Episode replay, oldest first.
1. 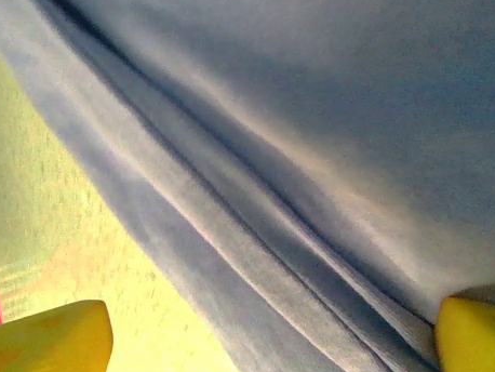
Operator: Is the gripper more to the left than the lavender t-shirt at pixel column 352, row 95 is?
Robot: yes
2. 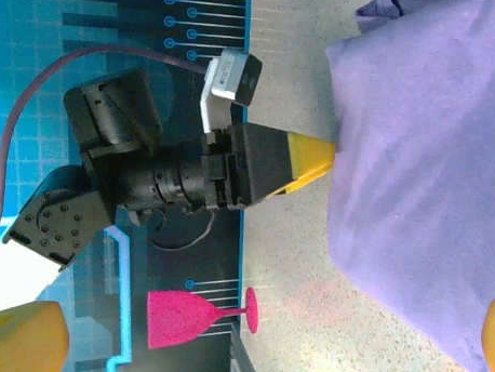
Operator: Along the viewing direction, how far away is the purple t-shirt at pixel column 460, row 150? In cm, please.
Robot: about 21.3 centimeters
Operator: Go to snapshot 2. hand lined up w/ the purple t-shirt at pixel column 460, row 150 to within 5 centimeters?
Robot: no
